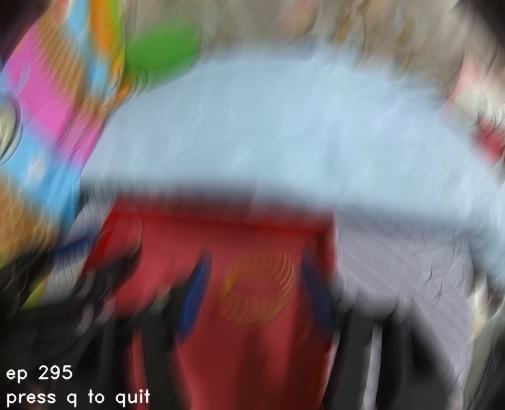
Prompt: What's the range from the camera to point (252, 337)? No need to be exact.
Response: 6 inches

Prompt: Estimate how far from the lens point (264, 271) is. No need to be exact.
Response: 7 inches

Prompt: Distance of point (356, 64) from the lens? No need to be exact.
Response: 21 inches

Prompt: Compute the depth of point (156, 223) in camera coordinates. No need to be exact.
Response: 8 inches

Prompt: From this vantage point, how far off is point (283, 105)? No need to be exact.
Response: 12 inches

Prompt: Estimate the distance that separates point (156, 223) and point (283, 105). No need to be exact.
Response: 11 inches

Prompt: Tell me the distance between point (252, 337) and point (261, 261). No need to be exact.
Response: 3 inches

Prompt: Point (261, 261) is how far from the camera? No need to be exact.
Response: 7 inches

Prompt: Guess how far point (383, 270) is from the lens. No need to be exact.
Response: 7 inches

